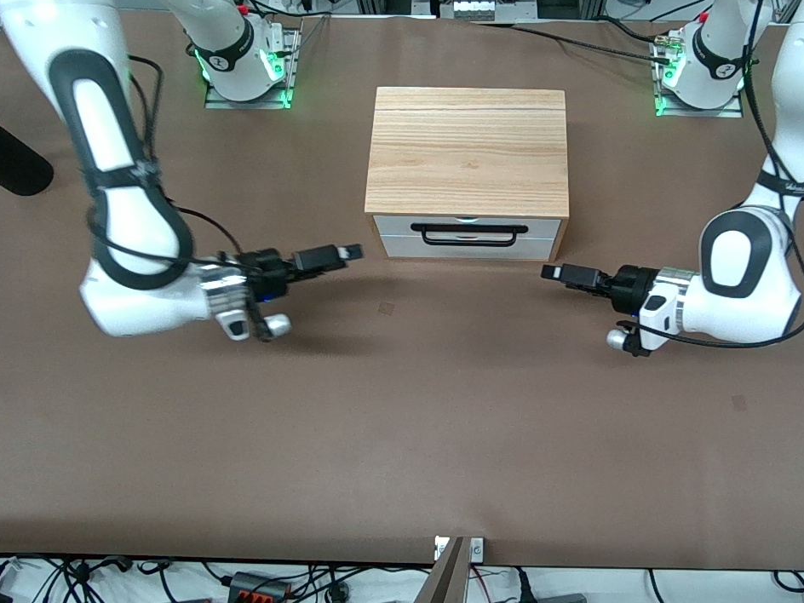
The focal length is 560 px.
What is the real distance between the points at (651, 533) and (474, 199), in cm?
65.9
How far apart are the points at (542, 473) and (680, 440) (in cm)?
26.5
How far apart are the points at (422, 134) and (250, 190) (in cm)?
44.2
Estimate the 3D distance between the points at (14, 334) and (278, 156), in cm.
62.5
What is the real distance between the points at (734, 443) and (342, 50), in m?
1.196
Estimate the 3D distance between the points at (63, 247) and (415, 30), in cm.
90.7
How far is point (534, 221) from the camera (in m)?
0.950
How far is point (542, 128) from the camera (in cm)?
99.3
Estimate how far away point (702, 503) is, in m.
0.984
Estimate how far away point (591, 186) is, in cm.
120.1
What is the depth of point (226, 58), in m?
1.157
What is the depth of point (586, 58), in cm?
130.7
